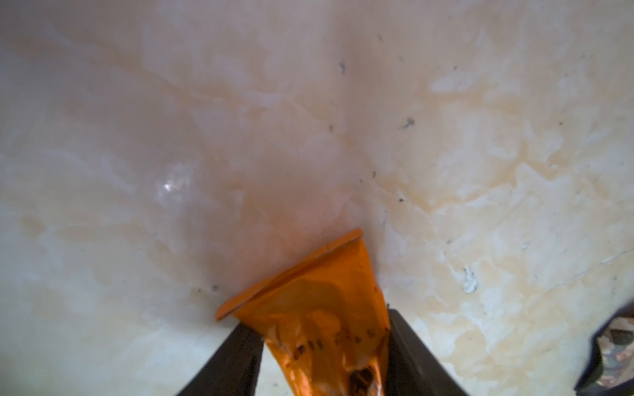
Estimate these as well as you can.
Input: what is distance of the point at (x=540, y=30) to the camera
A) 1.1 cm
B) 8.2 cm
C) 2.2 cm
D) 4.2 cm
Output: B
Input: Work out whether the point at (x=308, y=328) or the point at (x=570, y=237) is the more distant one.
A) the point at (x=308, y=328)
B) the point at (x=570, y=237)
Output: B
Input: Estimate the distance from the camera to the point at (x=353, y=208).
A) 5.0 cm
B) 9.1 cm
Output: B
Input: Looking at this photo, what's the depth of the point at (x=264, y=153)?
A) 7.9 cm
B) 16.5 cm
Output: A
